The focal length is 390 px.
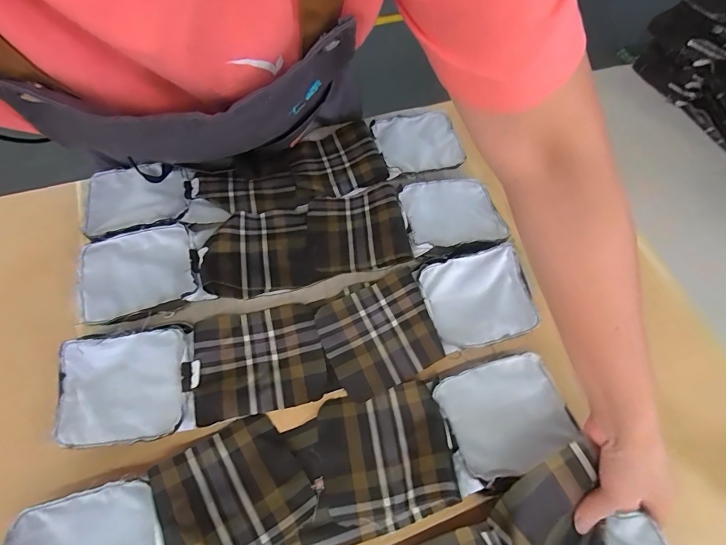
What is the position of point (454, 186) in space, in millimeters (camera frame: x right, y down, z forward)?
(130, -121, 547)

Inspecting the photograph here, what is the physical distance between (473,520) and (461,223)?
1.097ft

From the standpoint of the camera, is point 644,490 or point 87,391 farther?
point 87,391

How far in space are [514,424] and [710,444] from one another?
0.686ft

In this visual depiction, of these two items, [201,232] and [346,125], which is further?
[346,125]

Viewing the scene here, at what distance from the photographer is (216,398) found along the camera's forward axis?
401 mm

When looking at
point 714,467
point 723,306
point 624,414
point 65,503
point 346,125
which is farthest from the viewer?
point 723,306

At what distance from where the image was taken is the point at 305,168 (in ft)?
1.82

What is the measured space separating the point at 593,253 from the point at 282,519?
0.35 m

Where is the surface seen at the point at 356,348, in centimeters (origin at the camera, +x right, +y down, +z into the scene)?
(-0.7, 8.6, 44.2)

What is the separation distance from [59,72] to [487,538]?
18.11 inches

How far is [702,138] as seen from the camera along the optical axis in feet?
2.07

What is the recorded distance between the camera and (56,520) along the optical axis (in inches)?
13.70

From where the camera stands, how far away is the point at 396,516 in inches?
14.30

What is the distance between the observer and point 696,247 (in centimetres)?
68.1

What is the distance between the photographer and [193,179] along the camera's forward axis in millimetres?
533

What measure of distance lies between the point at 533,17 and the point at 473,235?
0.31 meters

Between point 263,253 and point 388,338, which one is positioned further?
point 263,253

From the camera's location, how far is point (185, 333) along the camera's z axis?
437 mm

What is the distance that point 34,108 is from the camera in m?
0.23

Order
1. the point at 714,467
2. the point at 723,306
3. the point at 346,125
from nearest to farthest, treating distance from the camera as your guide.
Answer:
the point at 714,467 < the point at 346,125 < the point at 723,306

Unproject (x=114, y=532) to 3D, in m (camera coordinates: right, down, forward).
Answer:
(-0.222, 0.232, 0.347)

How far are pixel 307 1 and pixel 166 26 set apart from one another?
0.248ft
